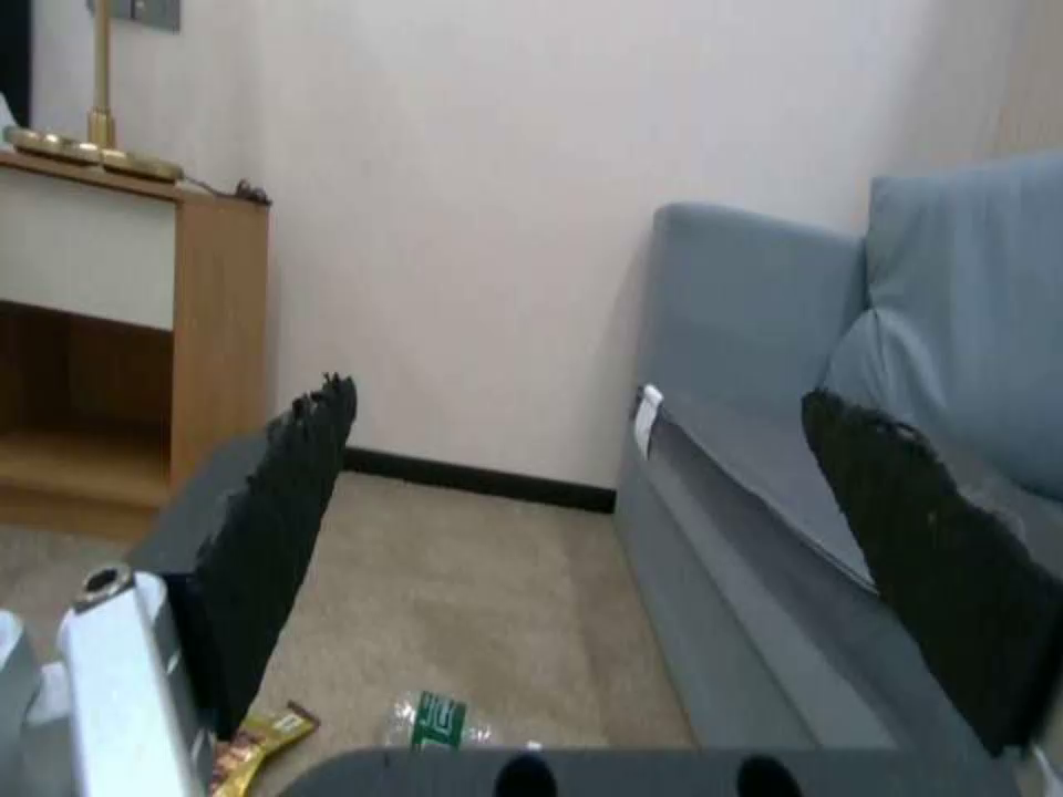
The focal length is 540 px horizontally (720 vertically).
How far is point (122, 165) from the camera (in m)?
0.839
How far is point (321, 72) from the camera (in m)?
1.162
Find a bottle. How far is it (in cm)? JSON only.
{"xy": [422, 717], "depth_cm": 61.0}
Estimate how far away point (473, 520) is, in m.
1.195
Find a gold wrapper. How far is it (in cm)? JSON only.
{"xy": [264, 734], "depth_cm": 61.4}
